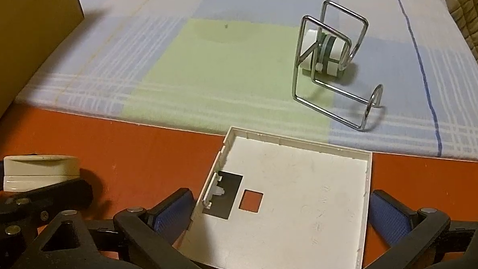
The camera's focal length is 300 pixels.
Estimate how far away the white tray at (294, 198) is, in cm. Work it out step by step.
Real size ≈ 8.6 cm
Edges: (200, 194), (366, 224)
Size in the image = √((366 - 200)² + (224 - 194)²) = 169 px
Distance = focal length × real size / size in the image = 300 × 8.6 / 169 = 15.3 cm
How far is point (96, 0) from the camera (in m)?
0.329
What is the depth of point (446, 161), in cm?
17.7
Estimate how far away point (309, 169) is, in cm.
16.9
